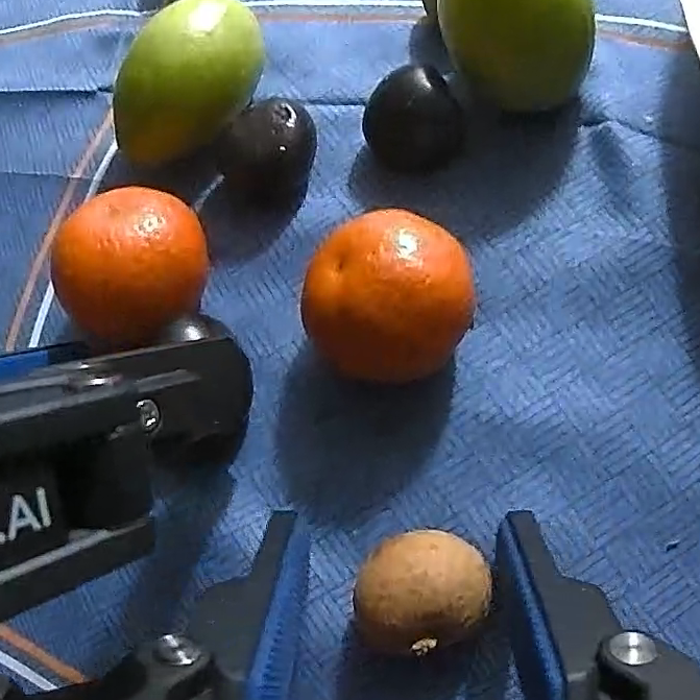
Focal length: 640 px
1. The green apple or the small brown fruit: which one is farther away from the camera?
The green apple
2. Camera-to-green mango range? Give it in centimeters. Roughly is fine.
14 cm
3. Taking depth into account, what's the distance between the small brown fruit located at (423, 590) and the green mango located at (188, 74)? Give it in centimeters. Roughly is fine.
13 cm
